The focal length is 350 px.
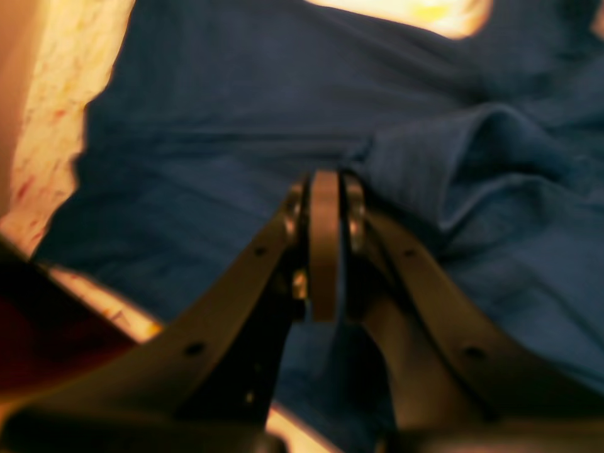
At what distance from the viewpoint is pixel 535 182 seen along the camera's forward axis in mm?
154

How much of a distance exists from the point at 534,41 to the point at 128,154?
13.11 inches

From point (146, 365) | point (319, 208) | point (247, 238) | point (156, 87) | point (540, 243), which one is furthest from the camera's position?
point (156, 87)

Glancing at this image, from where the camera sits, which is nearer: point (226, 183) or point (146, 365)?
point (146, 365)

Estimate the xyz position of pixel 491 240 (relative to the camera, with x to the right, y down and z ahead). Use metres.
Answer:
(0.095, 0.007, 0.165)

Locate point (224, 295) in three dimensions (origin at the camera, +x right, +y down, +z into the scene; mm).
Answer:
(-15, 14, 72)

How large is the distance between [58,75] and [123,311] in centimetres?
27.6

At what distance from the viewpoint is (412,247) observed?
8.2cm

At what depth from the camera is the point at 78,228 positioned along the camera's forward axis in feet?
1.241

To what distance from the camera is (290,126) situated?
24.8 cm

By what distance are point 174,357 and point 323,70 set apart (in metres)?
0.222

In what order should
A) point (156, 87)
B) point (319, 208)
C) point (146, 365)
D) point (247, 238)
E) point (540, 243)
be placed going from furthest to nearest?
point (156, 87)
point (247, 238)
point (540, 243)
point (319, 208)
point (146, 365)

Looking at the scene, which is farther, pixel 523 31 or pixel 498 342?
pixel 523 31

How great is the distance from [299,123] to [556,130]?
155 mm

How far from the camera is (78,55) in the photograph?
15.21 inches

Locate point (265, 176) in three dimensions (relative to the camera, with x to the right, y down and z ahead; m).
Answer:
(-0.026, -0.037, 0.260)

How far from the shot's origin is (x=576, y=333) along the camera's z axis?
0.157 metres

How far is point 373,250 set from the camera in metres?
0.088

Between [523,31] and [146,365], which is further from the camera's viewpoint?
[523,31]

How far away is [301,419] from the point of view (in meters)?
0.221

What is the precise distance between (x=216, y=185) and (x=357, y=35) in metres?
0.152

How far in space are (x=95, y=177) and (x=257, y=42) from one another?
219 mm

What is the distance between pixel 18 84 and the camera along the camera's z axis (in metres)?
0.451
